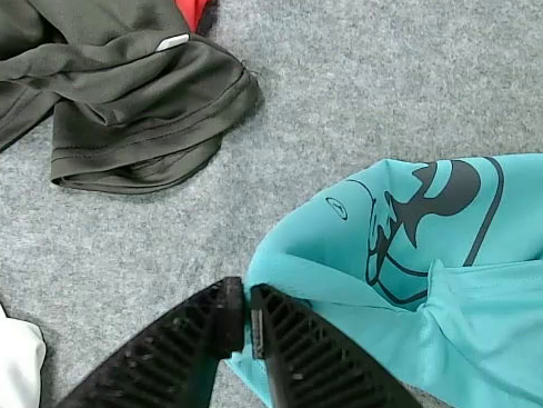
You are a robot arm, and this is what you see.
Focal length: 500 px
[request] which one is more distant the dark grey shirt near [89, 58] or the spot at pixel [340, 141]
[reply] Farther: the spot at pixel [340, 141]
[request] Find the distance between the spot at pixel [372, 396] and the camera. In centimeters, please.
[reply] It's roughly 9.0 cm from the lens.
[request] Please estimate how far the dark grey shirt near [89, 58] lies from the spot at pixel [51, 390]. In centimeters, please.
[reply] I get 20.2 cm.
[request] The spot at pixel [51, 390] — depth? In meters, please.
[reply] About 0.312 m from the camera.
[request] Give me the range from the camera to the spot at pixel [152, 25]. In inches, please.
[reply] 11.6 in or so.
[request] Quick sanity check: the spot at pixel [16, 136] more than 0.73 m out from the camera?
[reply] No
